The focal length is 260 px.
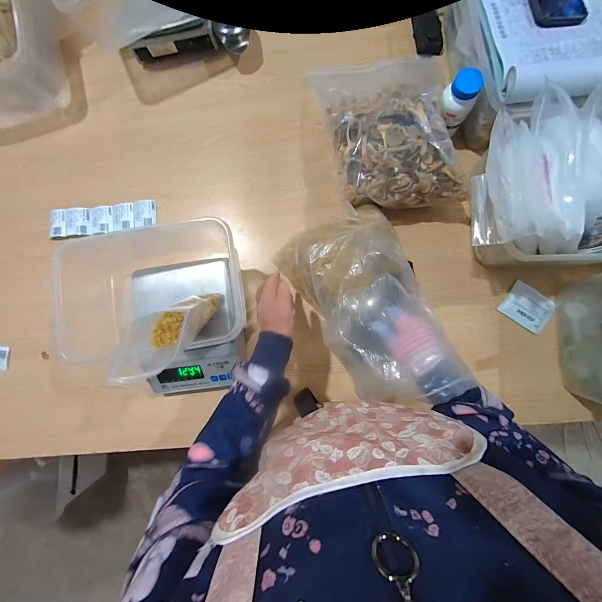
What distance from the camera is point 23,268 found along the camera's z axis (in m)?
0.583

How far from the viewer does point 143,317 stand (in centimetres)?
48.2

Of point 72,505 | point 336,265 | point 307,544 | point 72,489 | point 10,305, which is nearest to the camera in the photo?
point 307,544

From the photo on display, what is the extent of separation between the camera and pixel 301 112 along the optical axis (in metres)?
0.571

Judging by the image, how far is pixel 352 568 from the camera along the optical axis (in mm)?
144

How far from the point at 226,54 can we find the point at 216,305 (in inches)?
22.86

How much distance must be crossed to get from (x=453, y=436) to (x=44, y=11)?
3.505 feet

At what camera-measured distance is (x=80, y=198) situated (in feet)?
1.975

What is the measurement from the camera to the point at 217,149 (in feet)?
1.917

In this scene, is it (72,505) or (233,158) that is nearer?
(233,158)

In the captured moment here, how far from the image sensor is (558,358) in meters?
0.498

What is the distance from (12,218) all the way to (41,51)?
1.164 feet

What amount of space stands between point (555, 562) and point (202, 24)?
0.893m

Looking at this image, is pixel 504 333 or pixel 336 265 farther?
pixel 504 333

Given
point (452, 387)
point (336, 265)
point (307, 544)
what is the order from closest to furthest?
point (307, 544)
point (452, 387)
point (336, 265)

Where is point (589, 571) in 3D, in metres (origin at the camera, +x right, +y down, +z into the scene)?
(0.146, 0.137, 0.133)

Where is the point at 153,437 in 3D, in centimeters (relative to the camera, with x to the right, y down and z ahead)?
(-30.4, 28.1, 54.1)

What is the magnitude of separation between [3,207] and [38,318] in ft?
0.925

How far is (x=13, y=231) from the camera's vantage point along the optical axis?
1.967ft

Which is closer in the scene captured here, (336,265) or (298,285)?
(336,265)

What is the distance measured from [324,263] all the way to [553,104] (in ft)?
1.210

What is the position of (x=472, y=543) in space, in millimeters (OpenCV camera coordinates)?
(98, 138, 149)

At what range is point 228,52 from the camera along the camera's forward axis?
592 millimetres
